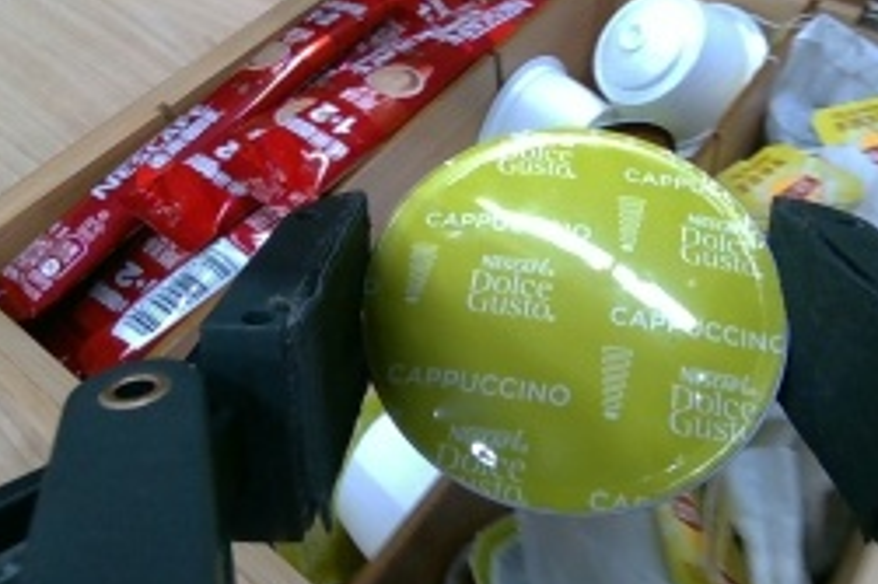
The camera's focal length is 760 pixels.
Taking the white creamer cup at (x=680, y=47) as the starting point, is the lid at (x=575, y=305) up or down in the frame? Down
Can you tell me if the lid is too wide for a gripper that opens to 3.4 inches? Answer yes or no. No
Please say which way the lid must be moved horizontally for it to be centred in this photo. Left
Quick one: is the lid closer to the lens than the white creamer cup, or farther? Closer
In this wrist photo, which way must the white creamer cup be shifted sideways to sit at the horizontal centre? Left
